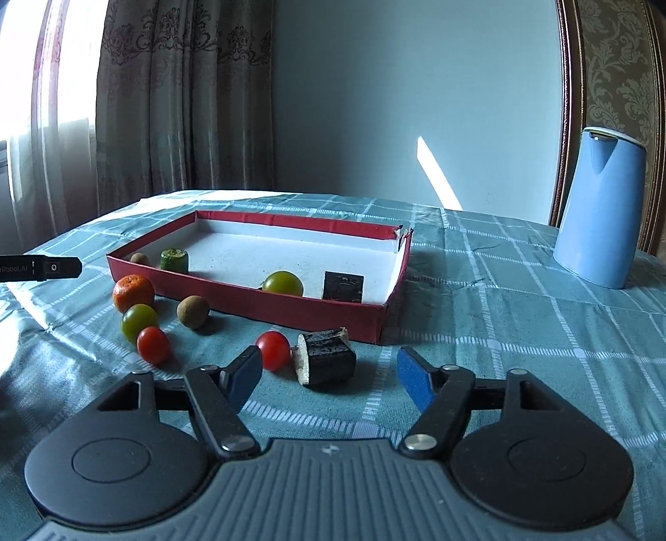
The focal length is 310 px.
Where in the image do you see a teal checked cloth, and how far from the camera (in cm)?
[520,315], 25.7 cm

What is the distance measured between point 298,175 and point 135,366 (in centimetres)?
126.0

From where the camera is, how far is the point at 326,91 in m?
1.119

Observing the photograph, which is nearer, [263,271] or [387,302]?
[387,302]

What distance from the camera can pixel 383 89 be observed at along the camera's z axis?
1.006 m

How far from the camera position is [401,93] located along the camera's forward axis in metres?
0.976

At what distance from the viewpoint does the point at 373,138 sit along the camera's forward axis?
1.105m

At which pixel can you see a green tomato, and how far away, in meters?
[284,283], 0.257 meters

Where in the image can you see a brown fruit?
[139, 258]

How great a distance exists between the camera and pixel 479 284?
12.16 inches

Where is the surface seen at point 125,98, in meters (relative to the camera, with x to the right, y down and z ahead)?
(-0.688, -0.601, 0.751)

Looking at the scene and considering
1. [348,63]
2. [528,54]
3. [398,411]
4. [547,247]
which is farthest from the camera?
[348,63]

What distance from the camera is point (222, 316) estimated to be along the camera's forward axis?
0.830 ft

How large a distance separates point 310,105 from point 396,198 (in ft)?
1.785

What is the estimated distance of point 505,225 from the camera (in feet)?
1.773

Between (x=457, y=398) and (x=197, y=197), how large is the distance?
2.431 feet

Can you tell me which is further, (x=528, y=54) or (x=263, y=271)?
(x=528, y=54)

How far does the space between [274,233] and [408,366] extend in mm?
329

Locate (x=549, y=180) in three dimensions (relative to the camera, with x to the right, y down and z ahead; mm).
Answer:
(715, -316, 795)

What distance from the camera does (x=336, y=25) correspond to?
38.31 inches

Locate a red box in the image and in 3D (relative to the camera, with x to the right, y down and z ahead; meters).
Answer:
(266, 306), at (-0.049, 0.022, 0.238)

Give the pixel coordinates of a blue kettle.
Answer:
(600, 208)
